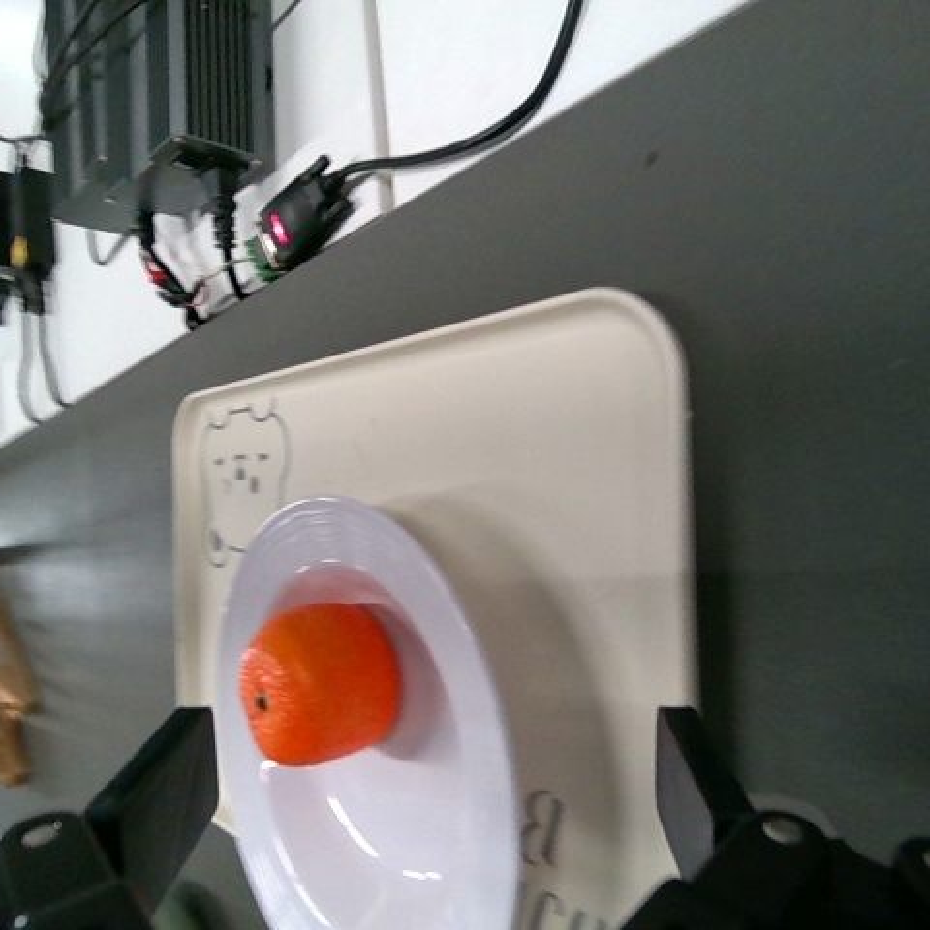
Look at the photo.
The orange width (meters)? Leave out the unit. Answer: 0.065
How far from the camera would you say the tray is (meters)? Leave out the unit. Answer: 0.291
